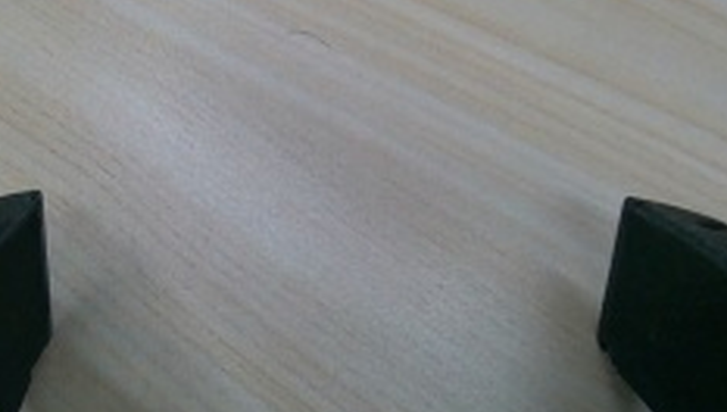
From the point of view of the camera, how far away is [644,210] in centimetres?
9.0

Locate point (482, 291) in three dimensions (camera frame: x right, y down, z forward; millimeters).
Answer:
(18, 13, 111)

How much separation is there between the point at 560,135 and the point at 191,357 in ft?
0.24

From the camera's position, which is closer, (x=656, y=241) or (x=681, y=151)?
(x=656, y=241)

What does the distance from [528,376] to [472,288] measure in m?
0.01

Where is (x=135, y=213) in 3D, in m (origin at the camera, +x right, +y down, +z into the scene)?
(-0.038, 0.001, 0.108)

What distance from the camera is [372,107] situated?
0.12m

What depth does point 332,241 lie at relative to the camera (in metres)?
0.11

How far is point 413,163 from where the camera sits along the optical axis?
11.9 cm

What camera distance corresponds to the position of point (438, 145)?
0.12 meters

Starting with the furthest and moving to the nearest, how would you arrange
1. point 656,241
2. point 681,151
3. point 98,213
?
point 681,151
point 98,213
point 656,241

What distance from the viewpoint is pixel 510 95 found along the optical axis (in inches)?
5.04

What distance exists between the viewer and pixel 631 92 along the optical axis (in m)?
0.13

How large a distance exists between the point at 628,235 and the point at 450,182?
34mm

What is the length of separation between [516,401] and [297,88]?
0.206 ft

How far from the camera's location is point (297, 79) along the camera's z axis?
0.12 m

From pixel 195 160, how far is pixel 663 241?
0.07 meters

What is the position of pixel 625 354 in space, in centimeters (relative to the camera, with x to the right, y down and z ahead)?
(3.3, 1.9, 9.5)

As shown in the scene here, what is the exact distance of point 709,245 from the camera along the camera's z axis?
8.1cm

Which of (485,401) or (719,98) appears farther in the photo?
(719,98)

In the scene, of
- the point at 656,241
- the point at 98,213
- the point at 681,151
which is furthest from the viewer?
the point at 681,151

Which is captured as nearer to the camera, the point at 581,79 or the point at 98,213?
the point at 98,213
